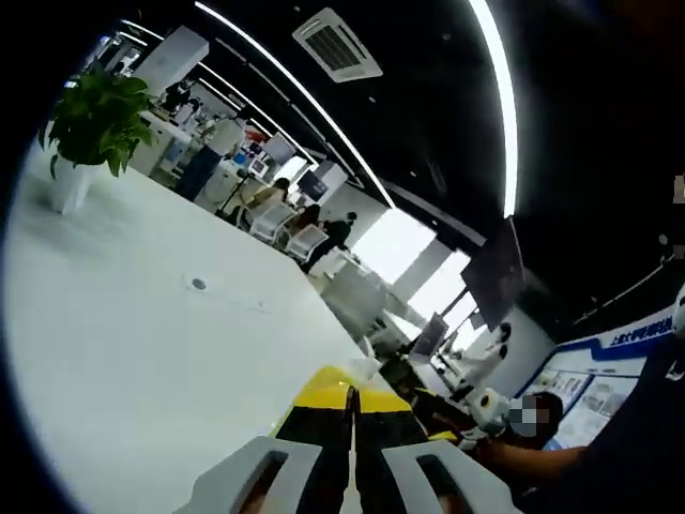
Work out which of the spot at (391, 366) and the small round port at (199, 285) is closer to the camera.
small round port at (199, 285)
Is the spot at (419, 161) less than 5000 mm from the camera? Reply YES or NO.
YES.
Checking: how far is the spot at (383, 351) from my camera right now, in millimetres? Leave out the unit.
2327
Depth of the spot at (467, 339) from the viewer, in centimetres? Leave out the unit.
392.8
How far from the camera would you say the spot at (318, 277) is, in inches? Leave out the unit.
175.4
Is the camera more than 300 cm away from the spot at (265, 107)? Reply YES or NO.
YES.
